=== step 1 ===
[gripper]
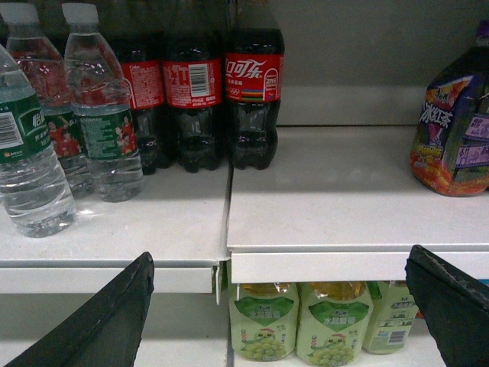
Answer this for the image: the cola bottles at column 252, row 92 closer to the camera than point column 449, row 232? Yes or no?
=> no
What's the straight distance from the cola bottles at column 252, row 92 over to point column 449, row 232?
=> ~11.2 inches
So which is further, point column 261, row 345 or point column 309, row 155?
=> The more distant is point column 309, row 155.
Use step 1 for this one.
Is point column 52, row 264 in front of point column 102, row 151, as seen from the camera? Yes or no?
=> yes
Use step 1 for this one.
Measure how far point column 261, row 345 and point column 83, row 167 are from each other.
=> I get 13.2 inches.
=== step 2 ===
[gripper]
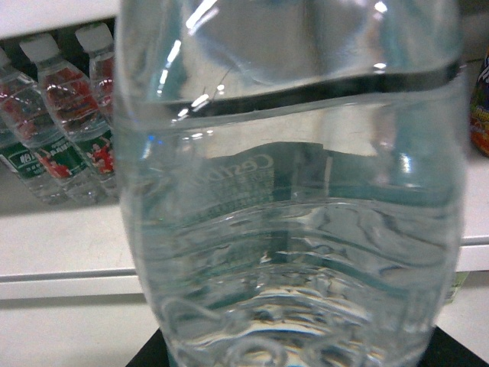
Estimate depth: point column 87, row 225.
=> 17.1 inches or so.
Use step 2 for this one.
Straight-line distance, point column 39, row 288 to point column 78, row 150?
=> 7.1 inches or so.
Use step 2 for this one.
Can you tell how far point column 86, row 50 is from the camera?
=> It's roughly 12.5 inches from the lens.
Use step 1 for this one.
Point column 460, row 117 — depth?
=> I'd estimate 13.9 inches.
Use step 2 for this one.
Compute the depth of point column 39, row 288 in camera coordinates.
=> I'd say 15.2 inches.
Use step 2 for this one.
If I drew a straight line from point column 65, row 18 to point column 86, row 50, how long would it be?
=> About 5.7 inches apart.
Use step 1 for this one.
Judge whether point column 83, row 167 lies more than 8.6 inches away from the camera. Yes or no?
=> yes
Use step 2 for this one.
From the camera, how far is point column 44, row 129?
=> It's 14.6 inches away.
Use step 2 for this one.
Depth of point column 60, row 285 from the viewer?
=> Close to 15.0 inches.
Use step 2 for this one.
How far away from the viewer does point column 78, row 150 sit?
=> I'd say 15.2 inches.
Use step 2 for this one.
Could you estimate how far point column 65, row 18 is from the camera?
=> That's 7.5 inches.
